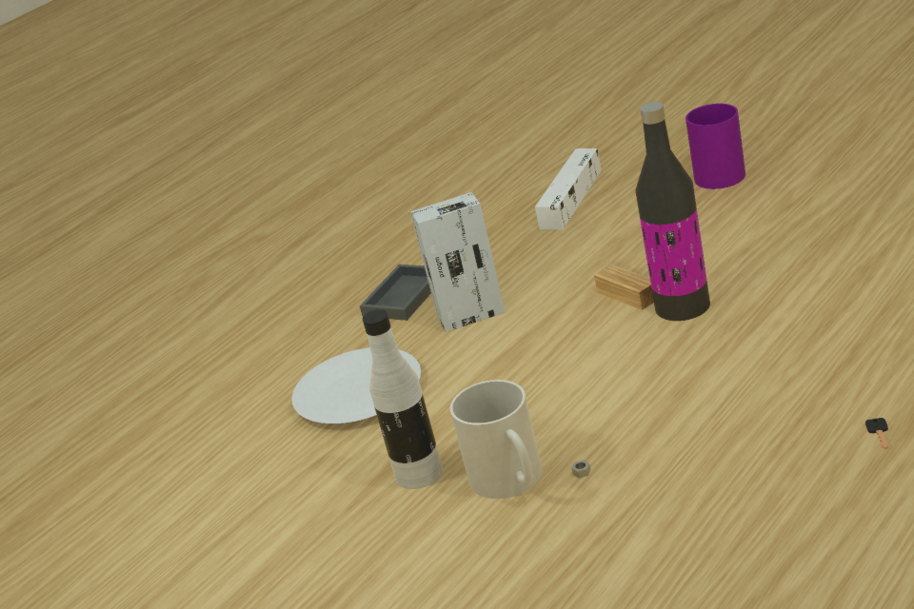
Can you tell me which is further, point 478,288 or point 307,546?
point 478,288

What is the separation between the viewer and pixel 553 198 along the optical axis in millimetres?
2241

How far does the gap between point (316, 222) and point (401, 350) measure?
0.531 meters

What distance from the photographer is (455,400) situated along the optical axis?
168.8cm

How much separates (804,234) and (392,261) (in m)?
0.641

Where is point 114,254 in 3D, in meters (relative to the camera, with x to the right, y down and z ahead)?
(-0.604, -0.088, 2.516)

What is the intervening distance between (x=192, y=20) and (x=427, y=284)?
178.9cm

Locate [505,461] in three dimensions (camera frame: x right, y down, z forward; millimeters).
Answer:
(56, 182, 1658)

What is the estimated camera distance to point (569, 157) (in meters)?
2.359

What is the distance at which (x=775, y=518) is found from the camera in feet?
5.095

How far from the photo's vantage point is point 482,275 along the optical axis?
2.017m

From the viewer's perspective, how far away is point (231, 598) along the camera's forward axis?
1632 millimetres

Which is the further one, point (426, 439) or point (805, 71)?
point (805, 71)

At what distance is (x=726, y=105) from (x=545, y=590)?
1.001 meters

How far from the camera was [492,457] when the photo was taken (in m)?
1.654

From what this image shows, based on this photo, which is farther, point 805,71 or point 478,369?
point 805,71

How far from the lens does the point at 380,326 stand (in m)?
1.640
